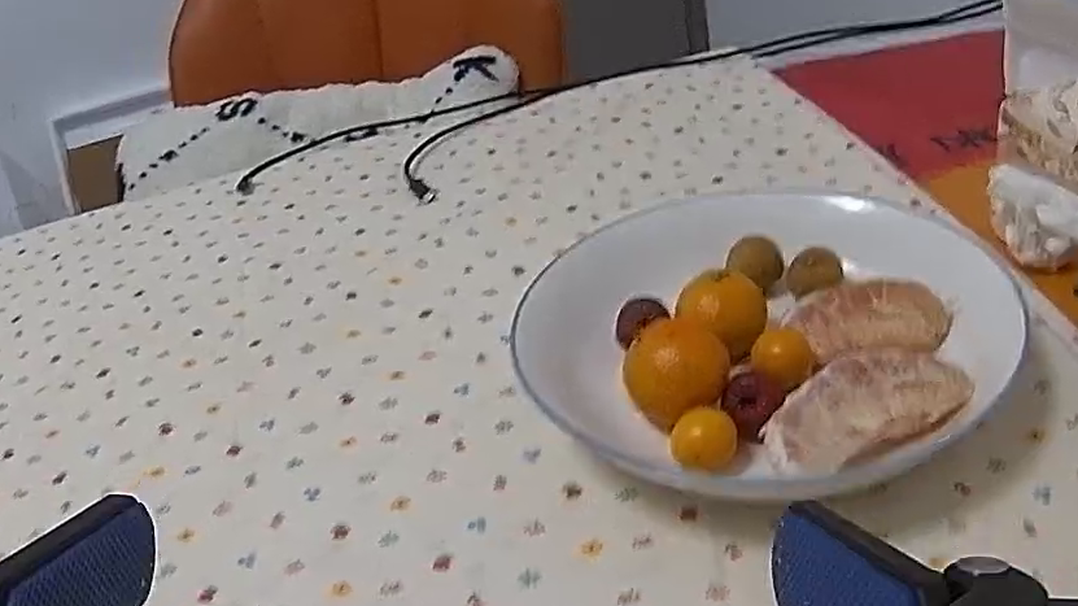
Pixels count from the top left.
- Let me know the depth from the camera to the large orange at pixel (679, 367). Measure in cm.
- Somewhere near 35.6 centimeters.
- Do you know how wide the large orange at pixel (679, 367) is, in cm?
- Around 3.9 centimeters, I'd say.
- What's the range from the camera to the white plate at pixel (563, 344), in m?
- 0.404 meters, roughly.
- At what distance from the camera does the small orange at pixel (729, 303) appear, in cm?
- The small orange at pixel (729, 303) sits about 39.0 centimeters away.
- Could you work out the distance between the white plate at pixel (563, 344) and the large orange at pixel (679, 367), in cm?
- The distance is about 6.2 centimeters.
